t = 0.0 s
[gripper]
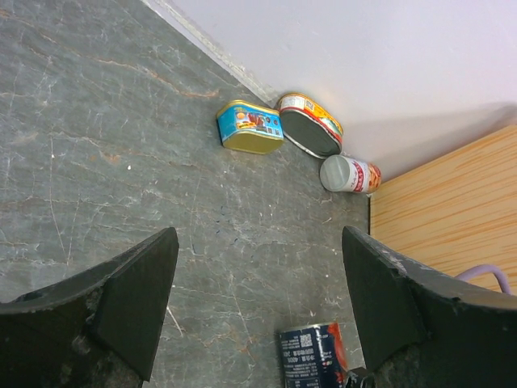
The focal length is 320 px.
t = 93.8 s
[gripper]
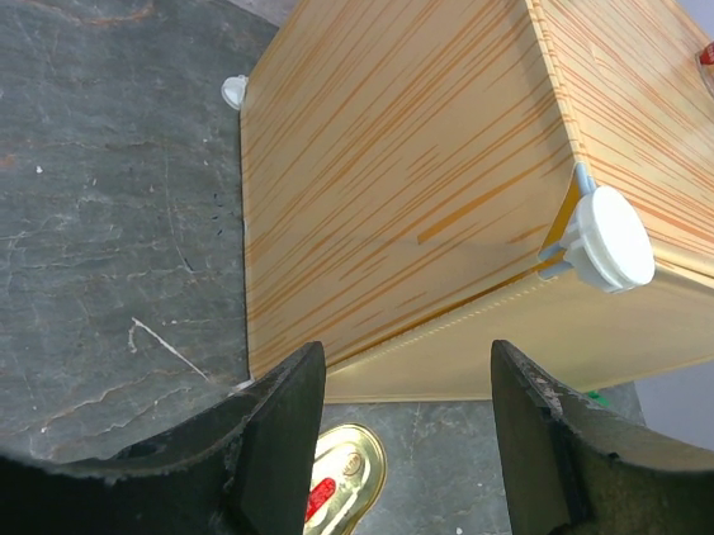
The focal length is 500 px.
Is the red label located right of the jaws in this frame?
No.
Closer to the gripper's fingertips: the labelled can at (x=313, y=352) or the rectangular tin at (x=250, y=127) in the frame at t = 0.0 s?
labelled can
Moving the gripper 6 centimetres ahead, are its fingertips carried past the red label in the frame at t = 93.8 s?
Yes.
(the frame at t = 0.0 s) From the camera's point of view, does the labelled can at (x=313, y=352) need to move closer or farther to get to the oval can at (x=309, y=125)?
farther
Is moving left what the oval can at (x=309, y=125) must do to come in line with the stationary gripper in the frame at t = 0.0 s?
Yes.
